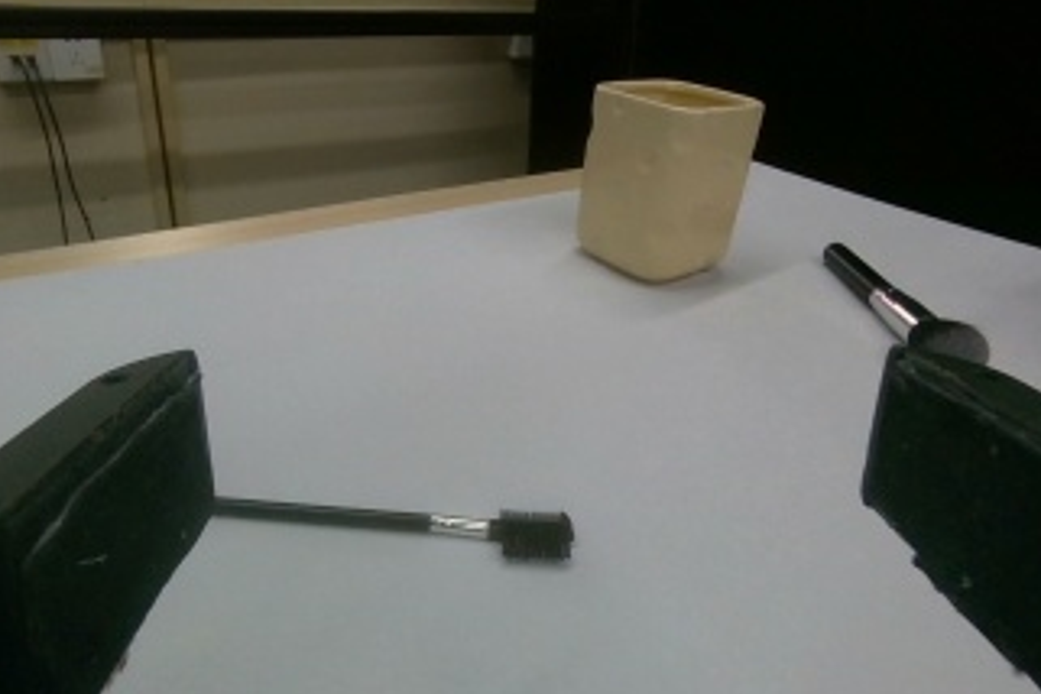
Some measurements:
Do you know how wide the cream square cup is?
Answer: 98 millimeters
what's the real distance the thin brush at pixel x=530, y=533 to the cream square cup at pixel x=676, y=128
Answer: 253 millimeters
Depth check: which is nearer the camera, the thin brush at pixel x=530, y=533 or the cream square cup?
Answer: the thin brush
